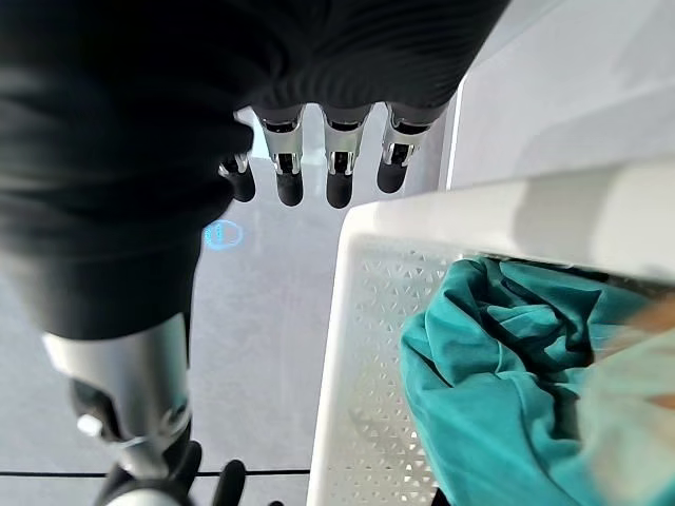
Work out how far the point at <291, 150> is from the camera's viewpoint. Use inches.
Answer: 6.2 in
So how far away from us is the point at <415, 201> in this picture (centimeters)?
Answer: 13.4 cm
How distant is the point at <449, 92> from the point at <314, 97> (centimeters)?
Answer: 4.0 cm
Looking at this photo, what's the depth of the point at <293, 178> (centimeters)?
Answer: 17.7 cm
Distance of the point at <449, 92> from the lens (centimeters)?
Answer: 9.7 cm
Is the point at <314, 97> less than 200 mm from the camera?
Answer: Yes
